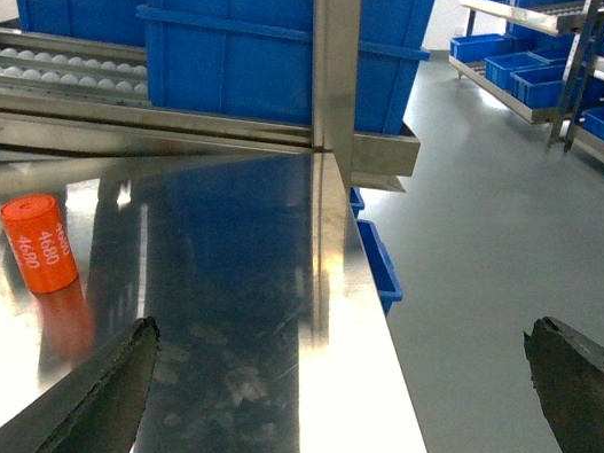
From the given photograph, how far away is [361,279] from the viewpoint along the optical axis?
0.466m

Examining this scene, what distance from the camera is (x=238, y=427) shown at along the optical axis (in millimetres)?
318

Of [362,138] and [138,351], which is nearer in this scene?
[138,351]

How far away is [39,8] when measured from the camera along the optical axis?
1125 mm

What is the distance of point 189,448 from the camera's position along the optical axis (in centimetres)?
30.3

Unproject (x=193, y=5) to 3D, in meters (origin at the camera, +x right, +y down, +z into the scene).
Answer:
(-0.175, -0.356, 0.732)

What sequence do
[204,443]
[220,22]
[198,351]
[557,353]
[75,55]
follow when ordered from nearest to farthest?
[557,353] → [204,443] → [198,351] → [220,22] → [75,55]

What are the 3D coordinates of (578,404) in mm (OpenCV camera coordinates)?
(50, 32, 83)

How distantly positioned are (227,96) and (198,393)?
58.7 cm

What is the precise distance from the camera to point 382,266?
48.06 inches

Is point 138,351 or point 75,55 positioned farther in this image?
point 75,55

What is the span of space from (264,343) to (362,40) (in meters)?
0.560

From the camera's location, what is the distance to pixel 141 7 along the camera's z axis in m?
0.716

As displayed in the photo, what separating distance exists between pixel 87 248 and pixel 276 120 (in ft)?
1.379

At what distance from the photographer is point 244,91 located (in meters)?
0.802

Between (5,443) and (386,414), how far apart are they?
29.9 centimetres

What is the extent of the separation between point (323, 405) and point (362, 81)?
0.598m

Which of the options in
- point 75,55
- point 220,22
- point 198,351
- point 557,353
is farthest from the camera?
point 75,55

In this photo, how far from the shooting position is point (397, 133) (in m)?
0.844

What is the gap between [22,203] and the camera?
0.421 metres

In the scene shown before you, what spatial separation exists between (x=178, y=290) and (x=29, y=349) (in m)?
0.133

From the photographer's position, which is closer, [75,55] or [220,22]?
[220,22]

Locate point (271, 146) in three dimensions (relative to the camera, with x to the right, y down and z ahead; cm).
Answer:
(-5.3, -13.5, 77.5)
